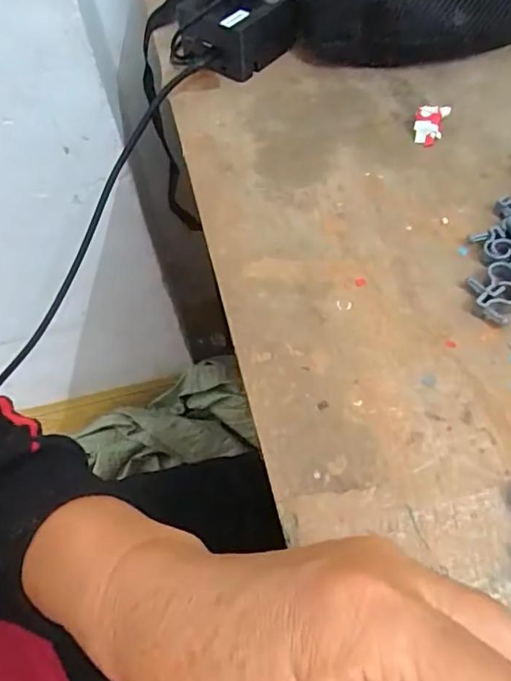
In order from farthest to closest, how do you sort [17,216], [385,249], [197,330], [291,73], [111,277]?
[197,330], [111,277], [17,216], [291,73], [385,249]

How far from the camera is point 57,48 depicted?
1.567ft

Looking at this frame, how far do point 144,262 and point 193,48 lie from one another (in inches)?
13.25

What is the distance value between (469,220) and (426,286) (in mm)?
64

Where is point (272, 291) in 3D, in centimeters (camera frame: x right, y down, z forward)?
(1.0, -2.9, 32.3)

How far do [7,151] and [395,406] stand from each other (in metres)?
0.494

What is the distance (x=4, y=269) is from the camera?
2.236 feet

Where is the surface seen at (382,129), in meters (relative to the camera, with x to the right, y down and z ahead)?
(0.093, -0.155, 0.396)

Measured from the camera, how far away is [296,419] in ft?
0.911

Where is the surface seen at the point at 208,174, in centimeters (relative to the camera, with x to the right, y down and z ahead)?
(-3.3, -11.7, 38.3)

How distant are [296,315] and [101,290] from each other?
0.541m

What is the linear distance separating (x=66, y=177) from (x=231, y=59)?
0.253 metres

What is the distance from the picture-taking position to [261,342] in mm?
301

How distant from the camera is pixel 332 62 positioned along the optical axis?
446 mm

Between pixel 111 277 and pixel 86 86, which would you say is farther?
pixel 111 277

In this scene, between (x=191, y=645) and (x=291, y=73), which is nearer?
(x=191, y=645)

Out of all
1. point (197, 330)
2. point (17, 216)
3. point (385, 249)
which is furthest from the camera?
point (197, 330)

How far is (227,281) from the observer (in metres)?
0.330

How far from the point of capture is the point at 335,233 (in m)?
0.346

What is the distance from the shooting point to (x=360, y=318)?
0.310 metres

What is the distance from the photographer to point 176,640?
0.153 meters

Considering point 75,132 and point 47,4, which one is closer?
point 47,4

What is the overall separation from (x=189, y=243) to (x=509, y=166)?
2.199ft
